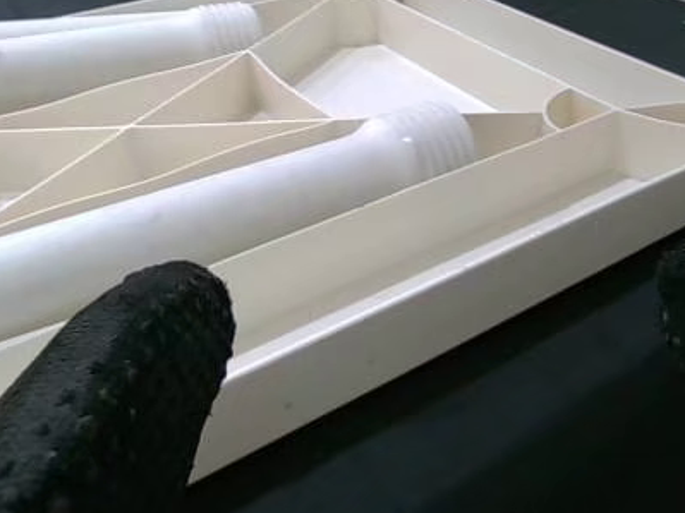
- Estimate the camera's range to the spot at (495, 88).
Options: 480mm | 674mm | 342mm | 946mm
- 342mm
- Estimate the camera's range to the spot at (502, 150).
Options: 402mm | 271mm | 182mm | 596mm
- 271mm
- Estimate the camera's range to the spot at (131, 91).
Options: 140mm | 327mm | 214mm
- 327mm
